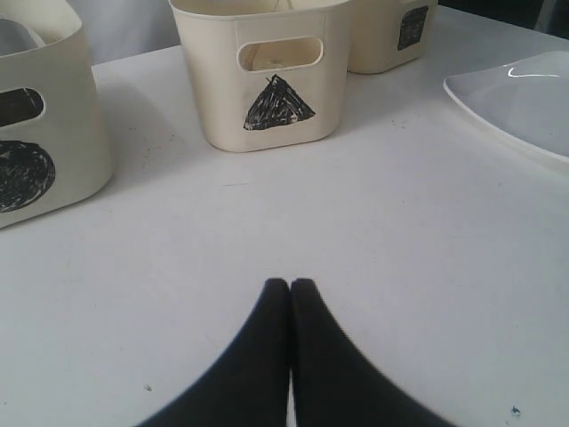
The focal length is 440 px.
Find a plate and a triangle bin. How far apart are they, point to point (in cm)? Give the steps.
Plate: pixel (525, 101), depth ≈ 53.6 cm
Triangle bin: pixel (266, 115), depth ≈ 44.1 cm
Offset in the image plane ≈ 31.3 cm
Depth offset = 53.6 - 44.1 = 9.5 cm
Total distance = √(offset in the image plane² + depth offset²) = √(31.3² + 9.5²) = 32.7 cm
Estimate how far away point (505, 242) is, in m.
0.348
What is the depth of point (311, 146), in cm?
48.1
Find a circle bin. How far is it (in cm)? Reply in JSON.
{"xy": [52, 98], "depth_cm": 33.8}
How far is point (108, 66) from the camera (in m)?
0.691
